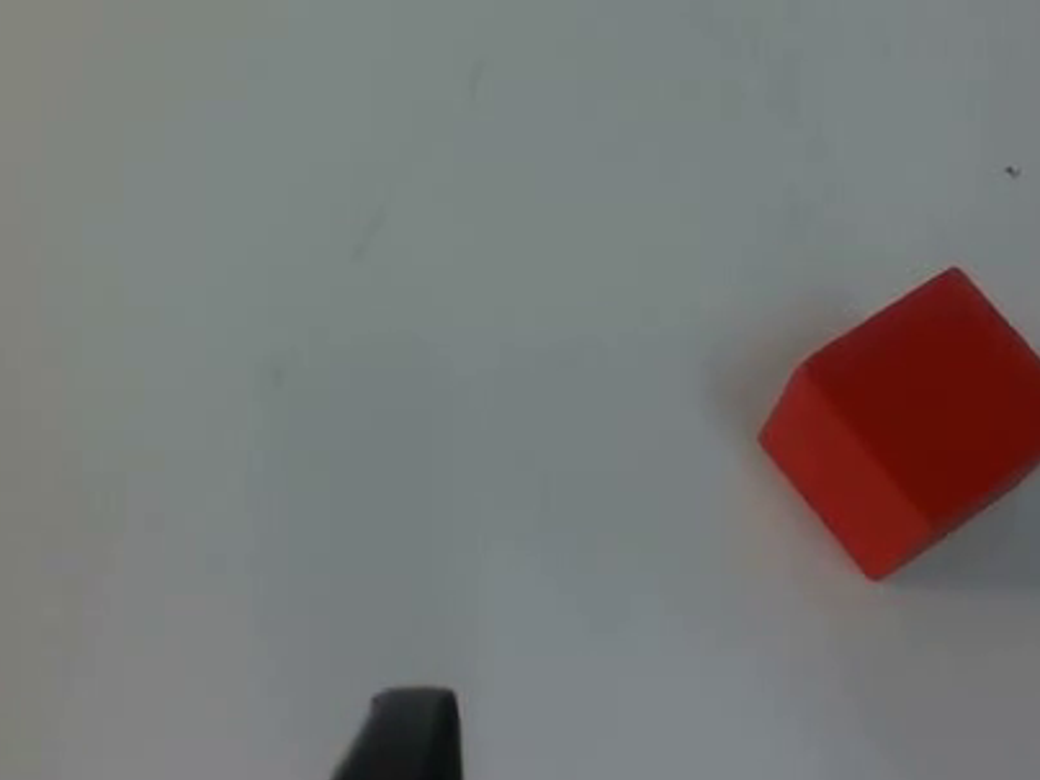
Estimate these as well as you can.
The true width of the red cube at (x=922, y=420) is 0.07 metres.
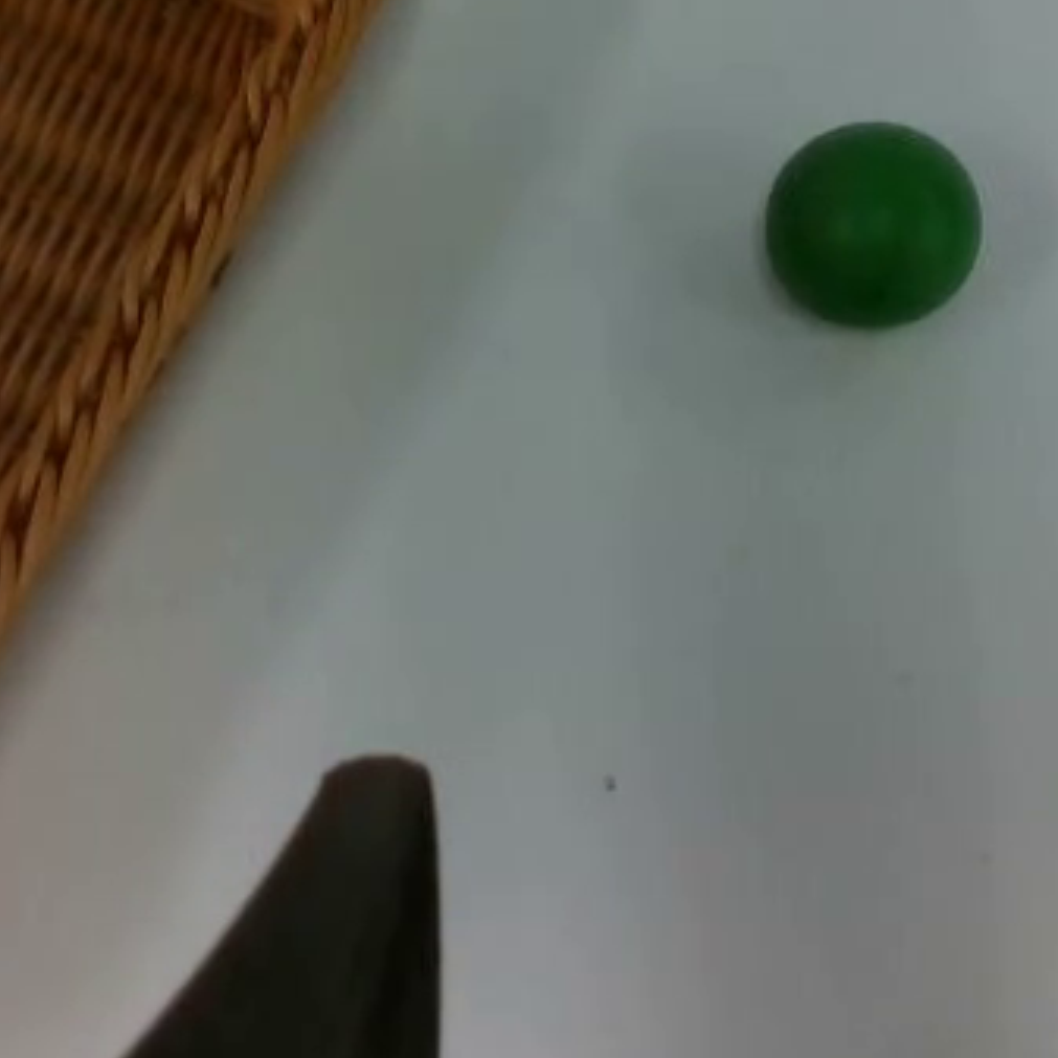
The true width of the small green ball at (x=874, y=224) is 0.04 metres.
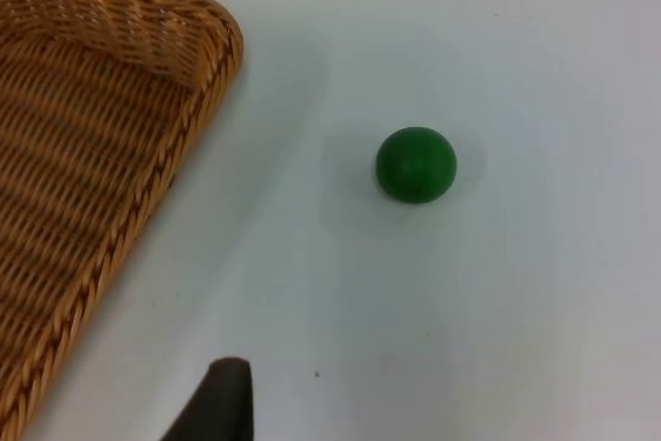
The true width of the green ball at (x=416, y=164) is 0.04 metres.
